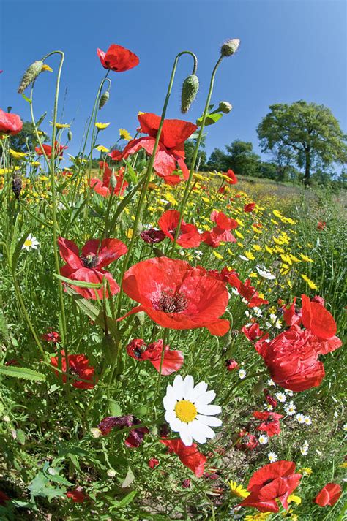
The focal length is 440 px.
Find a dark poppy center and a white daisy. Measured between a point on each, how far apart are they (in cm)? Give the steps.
Dark poppy center: at (170, 302), depth ≈ 28.6 cm
White daisy: at (191, 410), depth ≈ 27.7 cm
Difference across the image ≈ 6.9 cm
Depth difference = 28.6 - 27.7 = 0.9 cm
Straight-line distance = √(difference across the image² + depth difference²) = √(6.9² + 0.9²) = 7.0 cm
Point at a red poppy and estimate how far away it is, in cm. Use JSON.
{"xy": [177, 294], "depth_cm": 28.9}
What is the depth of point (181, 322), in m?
0.228
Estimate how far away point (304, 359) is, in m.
0.296
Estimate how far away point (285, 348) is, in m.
0.301
